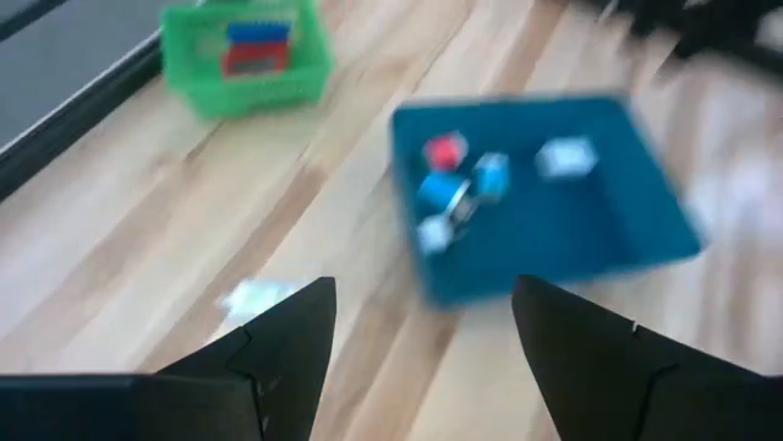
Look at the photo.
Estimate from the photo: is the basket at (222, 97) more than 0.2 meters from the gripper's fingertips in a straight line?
yes
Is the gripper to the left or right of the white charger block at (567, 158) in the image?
left
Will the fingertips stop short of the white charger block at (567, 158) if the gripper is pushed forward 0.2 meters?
yes
